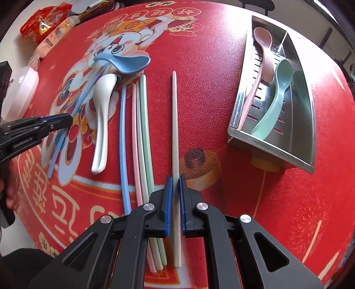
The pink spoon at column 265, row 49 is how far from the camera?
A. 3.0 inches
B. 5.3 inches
B. 5.3 inches
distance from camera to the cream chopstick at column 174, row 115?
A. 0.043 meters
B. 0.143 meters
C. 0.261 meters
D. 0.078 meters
B. 0.143 meters
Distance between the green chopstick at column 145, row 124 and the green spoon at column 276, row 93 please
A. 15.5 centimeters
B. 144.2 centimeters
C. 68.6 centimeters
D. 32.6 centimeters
A. 15.5 centimeters
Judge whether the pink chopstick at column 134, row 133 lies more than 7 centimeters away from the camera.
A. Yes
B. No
A. Yes
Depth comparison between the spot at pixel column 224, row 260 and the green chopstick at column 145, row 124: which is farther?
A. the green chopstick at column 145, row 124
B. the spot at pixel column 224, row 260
A. the green chopstick at column 145, row 124
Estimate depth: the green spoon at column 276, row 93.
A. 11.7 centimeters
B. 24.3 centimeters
A. 11.7 centimeters
